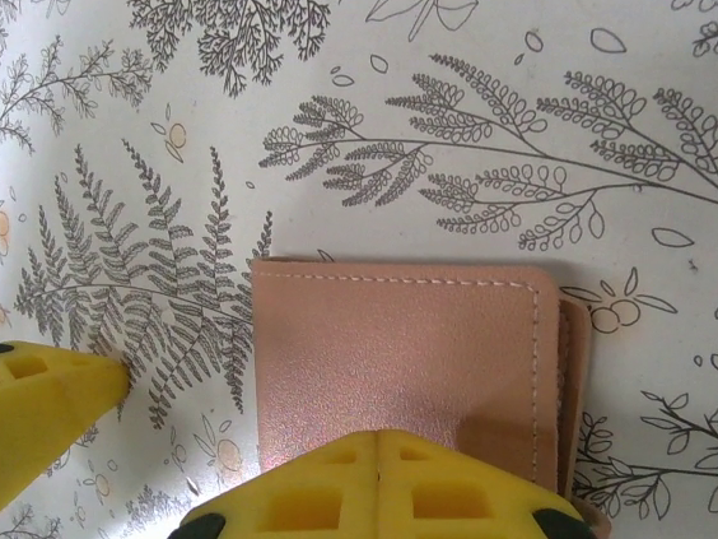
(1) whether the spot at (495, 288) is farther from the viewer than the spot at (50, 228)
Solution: No
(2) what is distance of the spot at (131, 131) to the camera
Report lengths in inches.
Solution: 6.5
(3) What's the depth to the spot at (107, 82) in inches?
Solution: 6.6
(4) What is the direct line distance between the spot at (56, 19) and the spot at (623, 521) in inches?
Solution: 9.1
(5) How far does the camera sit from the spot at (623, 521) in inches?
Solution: 3.8
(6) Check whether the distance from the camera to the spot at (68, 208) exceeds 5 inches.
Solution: Yes
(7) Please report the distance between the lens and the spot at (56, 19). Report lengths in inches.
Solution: 7.1
